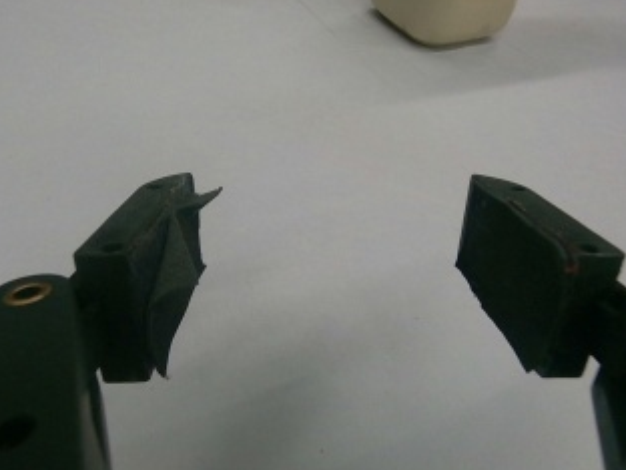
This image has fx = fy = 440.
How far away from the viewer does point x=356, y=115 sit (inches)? Around 9.1 inches.
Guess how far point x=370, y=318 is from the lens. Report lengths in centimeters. The camera is 14.9 centimeters from point x=370, y=318.
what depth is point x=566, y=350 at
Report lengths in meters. Estimated at 0.082 meters.
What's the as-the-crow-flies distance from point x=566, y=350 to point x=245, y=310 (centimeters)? Approximately 9.5 centimeters.
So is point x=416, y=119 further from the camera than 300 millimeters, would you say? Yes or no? no
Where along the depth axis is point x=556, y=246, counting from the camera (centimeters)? Around 7.8 centimeters.
